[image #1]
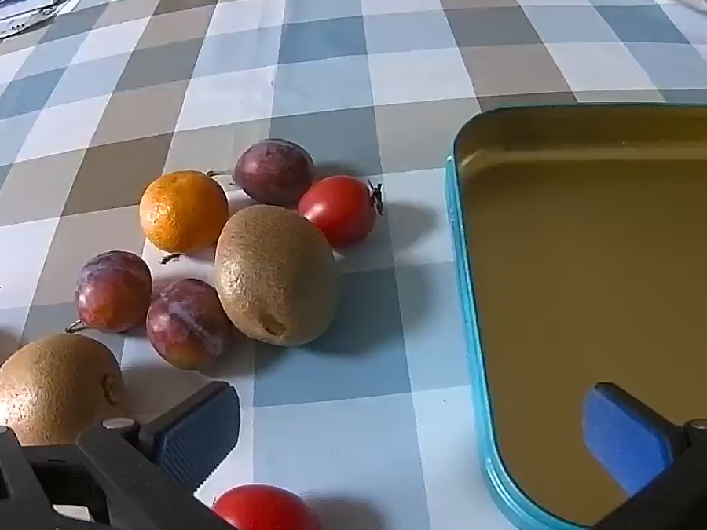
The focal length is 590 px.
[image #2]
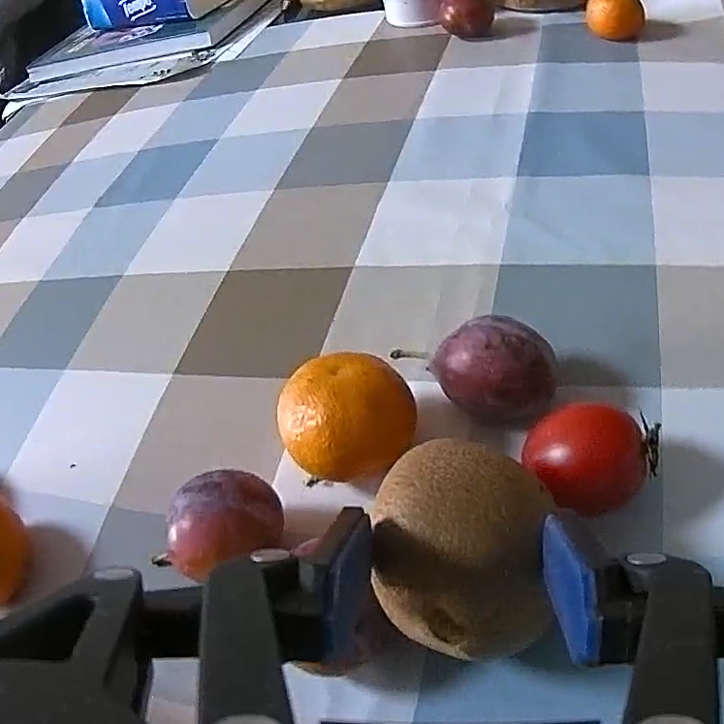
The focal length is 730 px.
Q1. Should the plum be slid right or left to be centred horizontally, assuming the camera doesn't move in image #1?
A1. right

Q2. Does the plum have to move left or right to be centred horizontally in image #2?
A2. right

